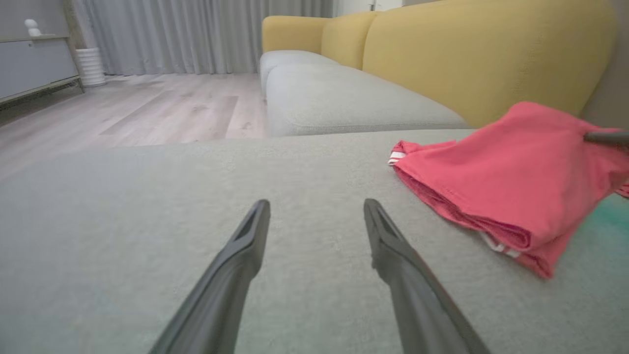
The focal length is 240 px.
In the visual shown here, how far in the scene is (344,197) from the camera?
24.4cm

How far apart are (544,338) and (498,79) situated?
0.71 metres

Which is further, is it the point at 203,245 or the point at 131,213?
the point at 131,213

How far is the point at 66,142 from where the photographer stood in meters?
1.25

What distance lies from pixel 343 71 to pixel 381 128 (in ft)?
2.26

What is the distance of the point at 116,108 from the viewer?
69.50 inches

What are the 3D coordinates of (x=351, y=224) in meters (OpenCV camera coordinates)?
(0.032, 0.033, 0.212)

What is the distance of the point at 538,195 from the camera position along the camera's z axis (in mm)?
212

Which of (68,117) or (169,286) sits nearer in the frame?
(169,286)

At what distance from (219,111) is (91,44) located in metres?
2.24

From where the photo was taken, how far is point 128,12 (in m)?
2.72

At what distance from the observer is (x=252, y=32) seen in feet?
10.18

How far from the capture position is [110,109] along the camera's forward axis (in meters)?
1.74

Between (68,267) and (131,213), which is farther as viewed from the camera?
(131,213)

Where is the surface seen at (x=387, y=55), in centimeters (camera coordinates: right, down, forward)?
(37.1, -67.3, 120.8)

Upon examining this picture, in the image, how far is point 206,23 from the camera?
2.94 m

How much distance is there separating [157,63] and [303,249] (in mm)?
3905

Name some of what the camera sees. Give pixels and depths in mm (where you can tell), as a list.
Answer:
- low cabinet (35, 64)
- garment (516, 182): 227 mm
